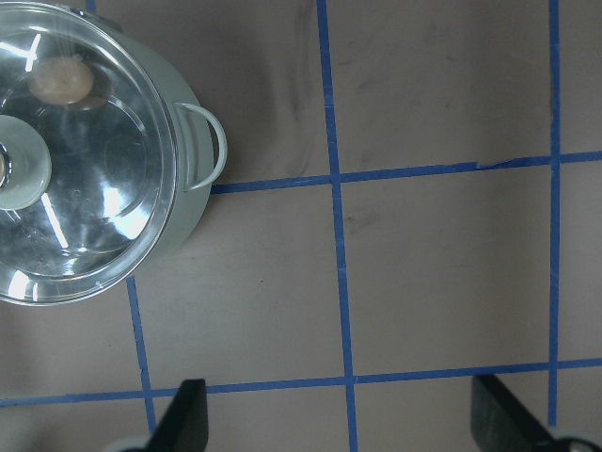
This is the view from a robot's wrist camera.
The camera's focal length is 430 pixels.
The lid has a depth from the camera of 17.0 inches.
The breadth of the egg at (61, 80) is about 2.3 inches.
